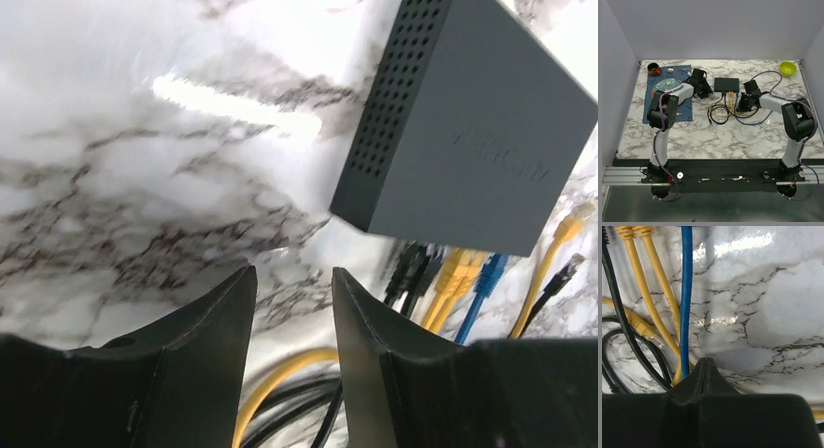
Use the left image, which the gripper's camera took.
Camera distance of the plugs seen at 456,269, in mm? 210 millimetres
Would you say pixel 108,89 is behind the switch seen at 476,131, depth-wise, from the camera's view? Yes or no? no
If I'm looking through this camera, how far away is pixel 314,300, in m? 0.181 metres
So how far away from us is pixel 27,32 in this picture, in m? 0.089 metres
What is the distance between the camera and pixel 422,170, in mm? 148 millimetres
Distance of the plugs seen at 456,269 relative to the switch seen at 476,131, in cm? 8.5 centimetres
